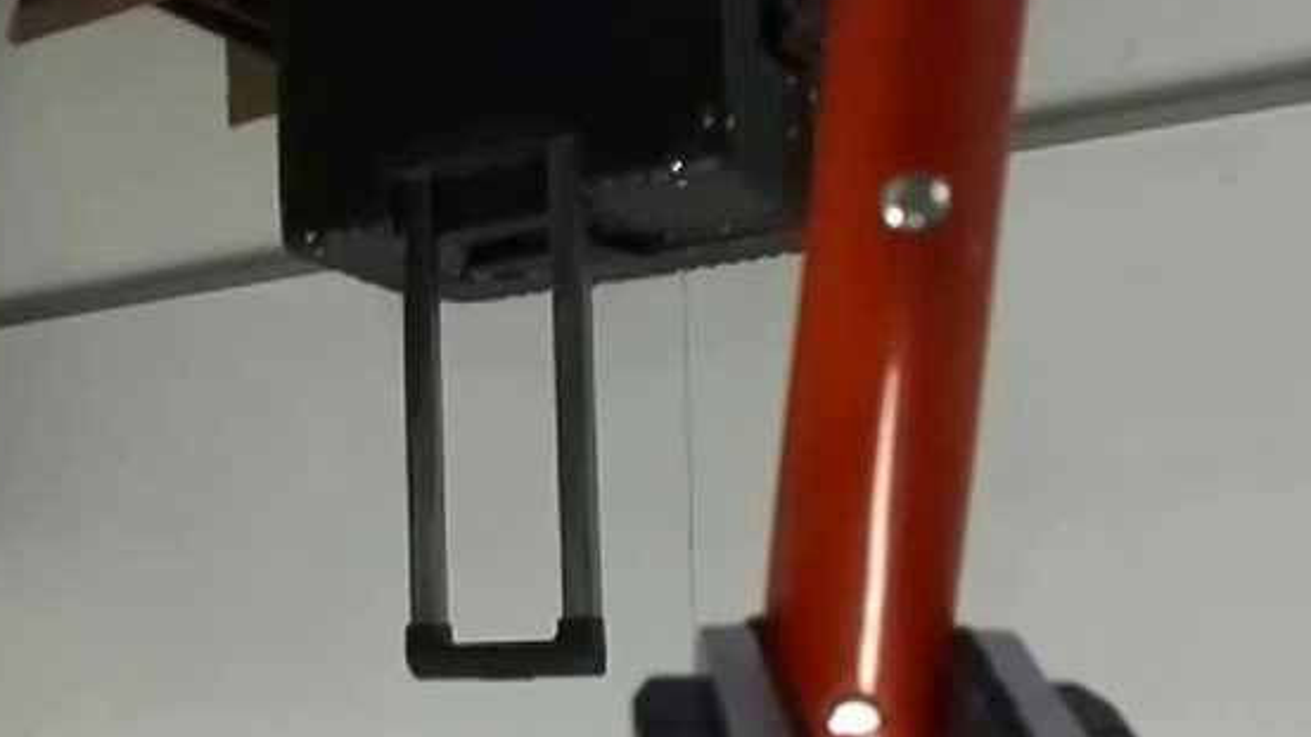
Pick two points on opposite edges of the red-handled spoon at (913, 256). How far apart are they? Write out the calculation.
True span: about 1.6 cm
Opposite edges: (807, 245), (998, 265)
Span in the image = sqrt((998 - 807)^2 + (265 - 245)^2) = 192 px
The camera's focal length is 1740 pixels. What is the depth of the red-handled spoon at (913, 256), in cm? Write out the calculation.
Distance = focal length * true span / span in the image = 1740 * 1.6 / 192 = 14.5 cm
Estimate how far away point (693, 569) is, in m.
1.455
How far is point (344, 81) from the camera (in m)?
1.295
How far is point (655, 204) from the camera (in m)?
1.250
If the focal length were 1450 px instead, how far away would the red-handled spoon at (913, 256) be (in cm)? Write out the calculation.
Distance = focal length * true span / span in the image = 1450 * 1.6 / 192 = 12.1 cm
